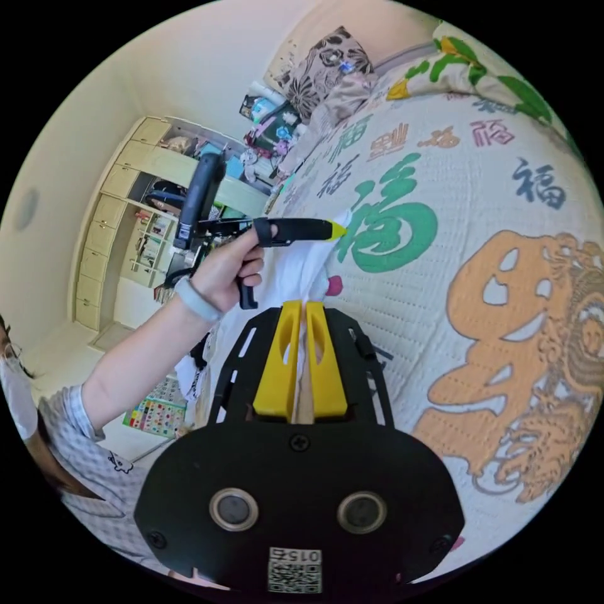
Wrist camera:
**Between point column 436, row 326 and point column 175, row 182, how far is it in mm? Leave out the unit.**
2927

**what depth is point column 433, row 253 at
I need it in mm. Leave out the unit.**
116

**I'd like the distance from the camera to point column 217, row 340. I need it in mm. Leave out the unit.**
777

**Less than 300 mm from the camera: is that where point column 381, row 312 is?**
Yep

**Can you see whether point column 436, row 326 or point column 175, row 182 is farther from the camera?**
point column 175, row 182

